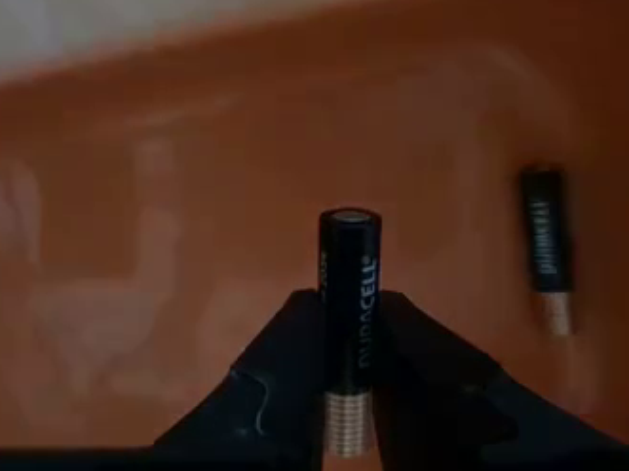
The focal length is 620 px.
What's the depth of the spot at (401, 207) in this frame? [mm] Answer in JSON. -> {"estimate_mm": 154}
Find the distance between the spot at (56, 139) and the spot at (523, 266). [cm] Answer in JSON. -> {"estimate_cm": 12.0}
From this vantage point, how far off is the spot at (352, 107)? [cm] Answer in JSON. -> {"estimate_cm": 14.8}
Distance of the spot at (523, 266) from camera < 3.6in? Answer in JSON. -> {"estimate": false}
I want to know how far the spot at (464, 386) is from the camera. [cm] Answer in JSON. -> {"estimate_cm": 7.1}
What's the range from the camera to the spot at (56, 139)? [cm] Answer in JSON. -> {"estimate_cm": 14.0}
